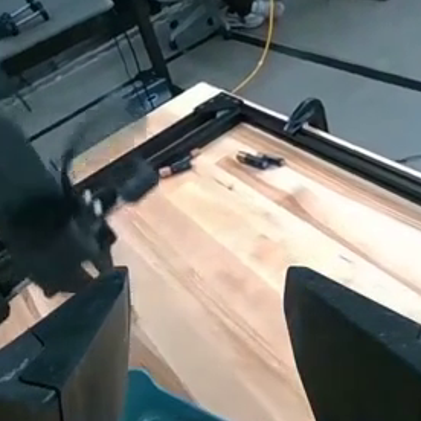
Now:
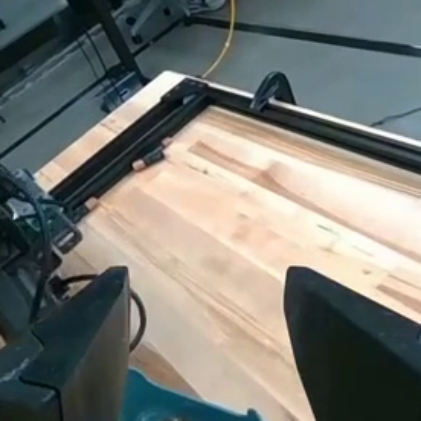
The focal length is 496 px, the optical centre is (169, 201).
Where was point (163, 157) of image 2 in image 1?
[190, 168]
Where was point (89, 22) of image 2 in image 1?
[127, 23]
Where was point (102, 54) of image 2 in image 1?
[138, 56]
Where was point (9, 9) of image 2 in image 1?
[55, 2]
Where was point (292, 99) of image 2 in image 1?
[325, 127]
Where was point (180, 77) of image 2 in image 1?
[216, 90]
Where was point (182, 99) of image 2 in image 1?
[215, 113]
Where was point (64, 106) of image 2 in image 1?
[91, 103]
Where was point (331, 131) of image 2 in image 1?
[362, 164]
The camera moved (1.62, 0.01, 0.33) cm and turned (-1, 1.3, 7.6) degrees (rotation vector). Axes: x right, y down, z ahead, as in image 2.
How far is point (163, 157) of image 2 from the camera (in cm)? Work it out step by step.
In image 1: (190, 168)
Lens distortion: small
Corrected for the turn = (190, 168) rotated by (1, -1.3, -7.6) degrees = (174, 158)
Parallax in x = 174 − 163 = 11 px
Pixels from centre = 174 − 169 = 5 px
Depth = (focal length × move right − pixels from centre × move ahead) / parallax = (496 × 1.62 − 5 × 0.33) / 11 = (803.52 − 1.65) / 11 = 801.87 / 11 = 72.9 cm
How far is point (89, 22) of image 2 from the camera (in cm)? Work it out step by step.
In image 1: (127, 23)
Lens distortion: small
Corrected for the turn = (127, 23) rotated by (1, -1.3, -7.6) degrees = (91, 21)
Parallax in x = 91 − 89 = 2 px, too small to triangulate
Estimated depth ≈ 304.9 cm
